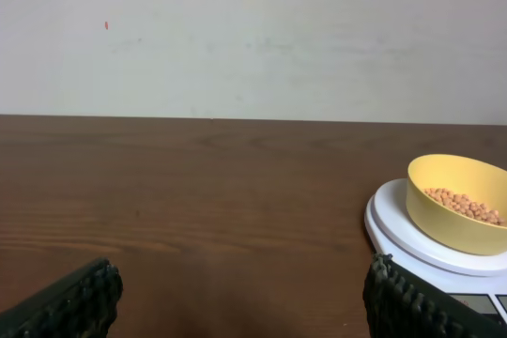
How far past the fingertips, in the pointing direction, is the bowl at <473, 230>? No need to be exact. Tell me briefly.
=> Something like 137 mm.
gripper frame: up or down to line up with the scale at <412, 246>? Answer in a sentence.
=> It's down.
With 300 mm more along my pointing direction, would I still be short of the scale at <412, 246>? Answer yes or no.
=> No
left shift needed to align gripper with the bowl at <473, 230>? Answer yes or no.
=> No
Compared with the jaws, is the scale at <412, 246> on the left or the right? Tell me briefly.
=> Easy: right.
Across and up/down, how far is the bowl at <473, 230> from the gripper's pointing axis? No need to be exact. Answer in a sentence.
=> Move 194 mm right and 87 mm down.
